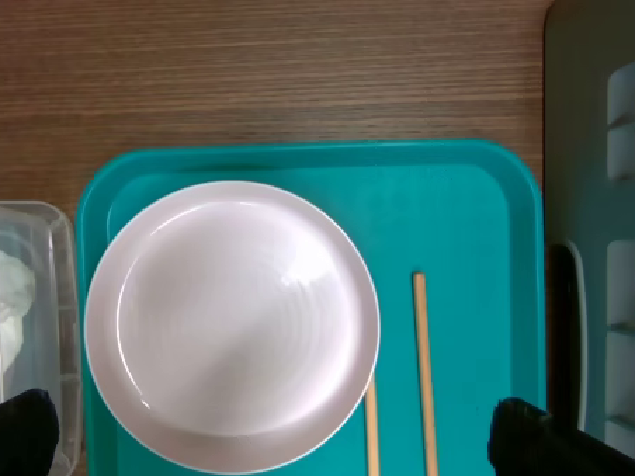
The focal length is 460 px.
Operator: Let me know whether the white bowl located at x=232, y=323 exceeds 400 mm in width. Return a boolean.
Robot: false
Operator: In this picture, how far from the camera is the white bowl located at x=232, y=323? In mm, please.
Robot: Roughly 305 mm from the viewpoint.
